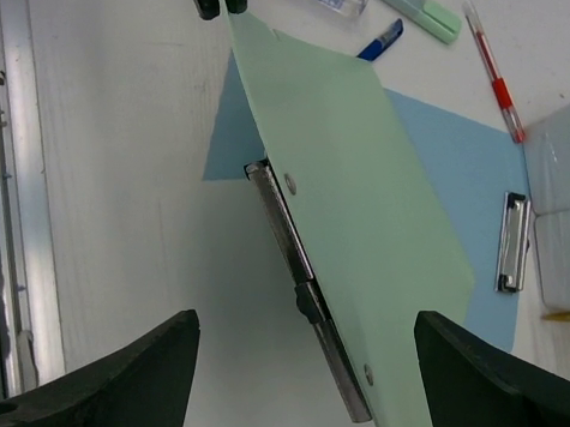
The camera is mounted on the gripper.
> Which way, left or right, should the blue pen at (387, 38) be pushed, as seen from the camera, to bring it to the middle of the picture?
left
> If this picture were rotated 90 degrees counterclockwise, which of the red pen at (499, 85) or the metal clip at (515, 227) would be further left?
the red pen
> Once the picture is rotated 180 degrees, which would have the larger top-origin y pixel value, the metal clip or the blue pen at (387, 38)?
the blue pen
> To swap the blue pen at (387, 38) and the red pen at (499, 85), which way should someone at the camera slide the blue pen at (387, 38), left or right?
right
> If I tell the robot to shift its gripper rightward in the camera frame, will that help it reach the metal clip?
yes
